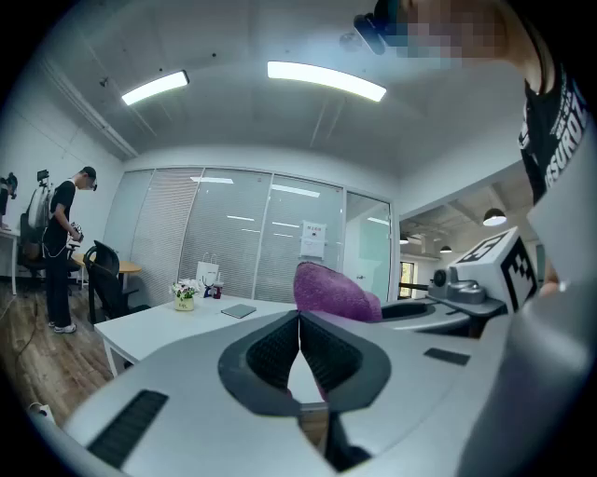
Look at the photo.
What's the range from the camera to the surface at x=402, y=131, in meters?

about 1.835 meters

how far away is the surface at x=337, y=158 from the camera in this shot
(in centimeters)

about 209.3 centimeters

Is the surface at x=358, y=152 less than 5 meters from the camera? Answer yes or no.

yes

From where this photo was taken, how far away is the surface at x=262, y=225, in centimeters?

about 179.6 centimeters

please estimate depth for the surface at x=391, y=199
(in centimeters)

about 207.9 centimeters

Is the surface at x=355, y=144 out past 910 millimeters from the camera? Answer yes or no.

yes

